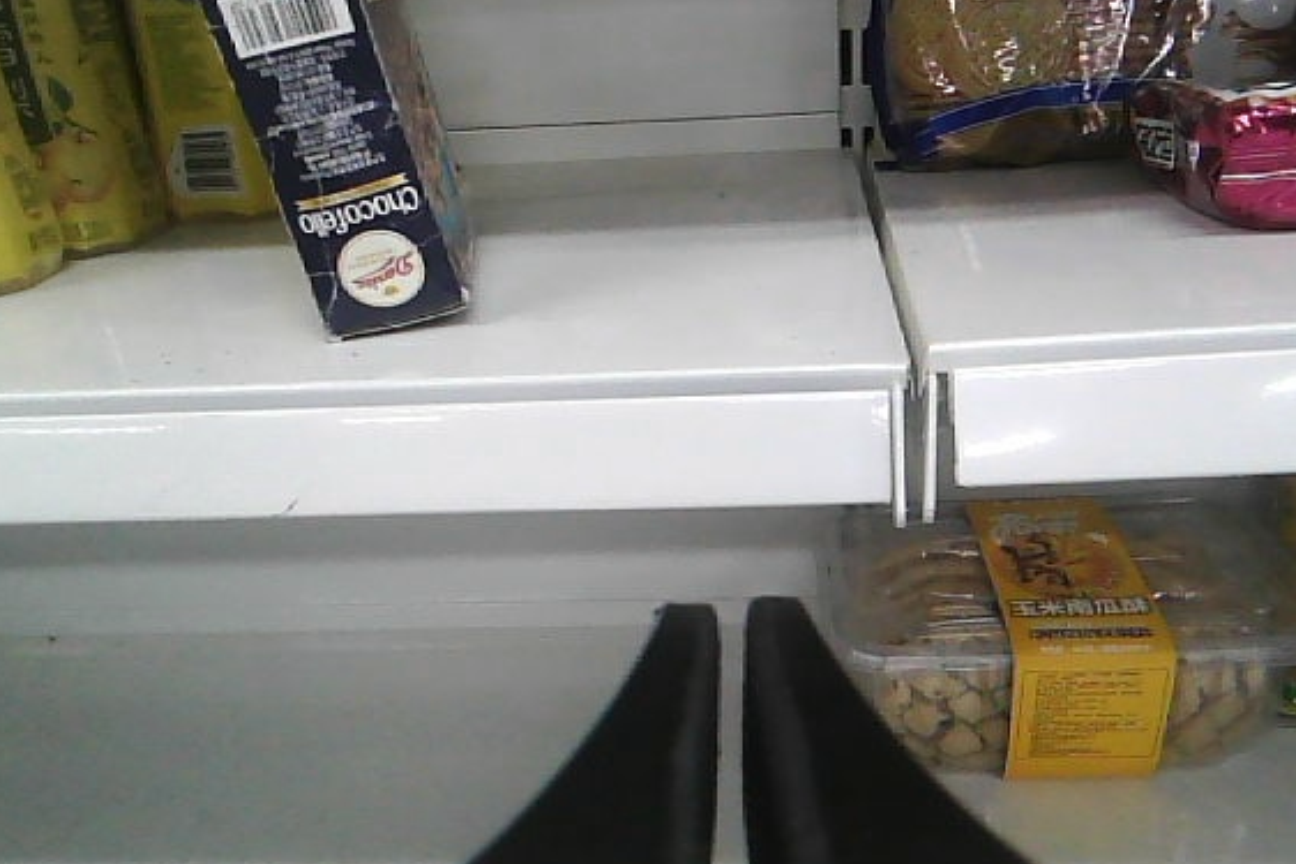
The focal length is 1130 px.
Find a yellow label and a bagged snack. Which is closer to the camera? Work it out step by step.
Yellow label: at (1084, 623), depth ≈ 53.7 cm
Bagged snack: at (1029, 1), depth ≈ 47.9 cm
Compare the depths: 47.9 < 53.7
Answer: bagged snack
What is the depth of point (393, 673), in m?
0.700
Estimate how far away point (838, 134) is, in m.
0.608
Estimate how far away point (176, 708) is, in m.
0.684
